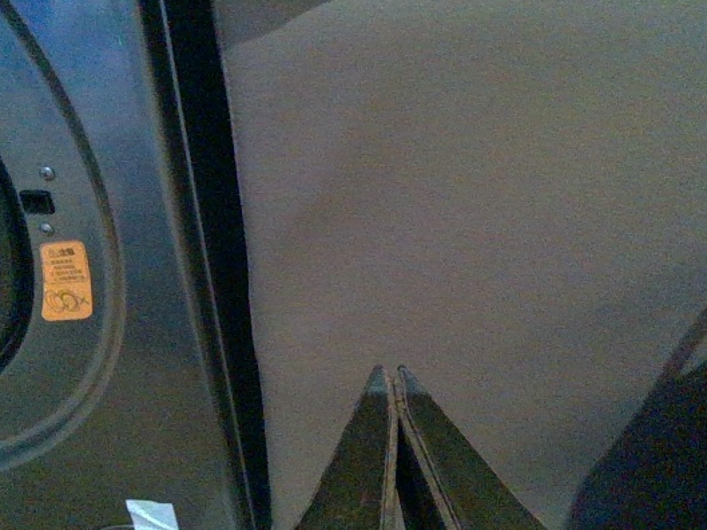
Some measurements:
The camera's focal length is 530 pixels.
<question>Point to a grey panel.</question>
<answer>(492, 200)</answer>
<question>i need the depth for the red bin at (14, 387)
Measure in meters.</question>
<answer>This photo doesn't show any red bin.</answer>
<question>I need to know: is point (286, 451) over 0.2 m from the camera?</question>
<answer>Yes.</answer>
